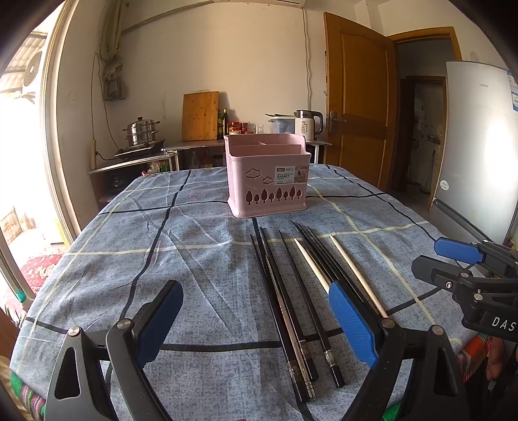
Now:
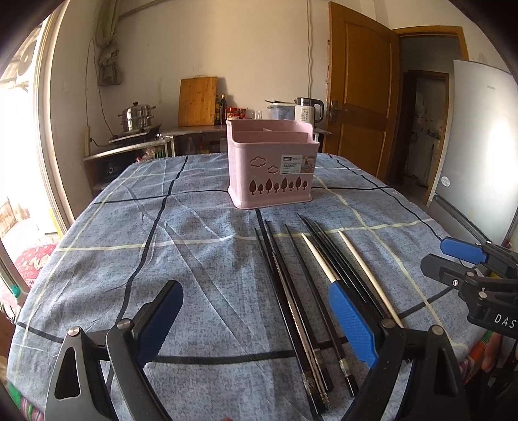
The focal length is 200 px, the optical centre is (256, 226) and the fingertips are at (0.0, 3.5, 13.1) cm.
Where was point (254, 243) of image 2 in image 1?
[250, 248]
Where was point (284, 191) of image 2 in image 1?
[279, 200]
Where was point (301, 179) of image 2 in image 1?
[295, 189]
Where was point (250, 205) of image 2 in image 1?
[247, 214]
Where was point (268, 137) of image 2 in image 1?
[262, 150]
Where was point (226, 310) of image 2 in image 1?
[221, 305]
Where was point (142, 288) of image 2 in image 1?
[146, 286]
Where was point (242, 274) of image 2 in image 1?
[237, 274]
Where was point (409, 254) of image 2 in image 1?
[400, 255]
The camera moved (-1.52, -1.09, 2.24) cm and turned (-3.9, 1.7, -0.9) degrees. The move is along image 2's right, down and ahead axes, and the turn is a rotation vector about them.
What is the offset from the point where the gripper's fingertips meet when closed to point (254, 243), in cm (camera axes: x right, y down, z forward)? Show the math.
Match in image 1: (250, 248)
Lens distortion: too large to triangulate
Depth by eye ≈ 25.3 cm
Right of the camera = (x - centre x) × depth / focal length = (254 - 256) × 25.3 / 200 = -0.3 cm
Down from the camera = (y - centre y) × depth / focal length = (243 - 226) × 25.3 / 200 = 2.2 cm
Offset = (right, down, depth) - fingertips = (-0.3, 2.2, 25.3) - (0.0, 3.5, 13.1) = (-0.3, -1.3, 12.2) cm
Would the fingertips close on that exact spot? no
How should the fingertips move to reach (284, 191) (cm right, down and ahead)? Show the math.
Match in image 1: (279, 200)
Lens distortion: small
Corrected for the turn = (279, 200) rotated by (3.9, -1.7, 0.9) degrees = (274, 186)
Shift in x = 274 - 284 = -10 px
Pixels from centre = 274 - 256 = 18 px
Depth = (focal length × move right - pixels from centre × move ahead) / shift = (200 × (-1.52) - 18 × 2.24) / (-10) = (-304 - 40.32) / (-10) = -344.32 / (-10) = 34.4 cm
Right of the camera ≈ 4.8 cm
Down from the camera ≈ -6.2 cm
Offset = (right, down, depth) - fingertips = (4.8, -6.2, 34.4) - (0.0, 3.5, 13.1) = (4.8, -9.7, 21.3) cm
Would the fingertips close on that exact spot? no
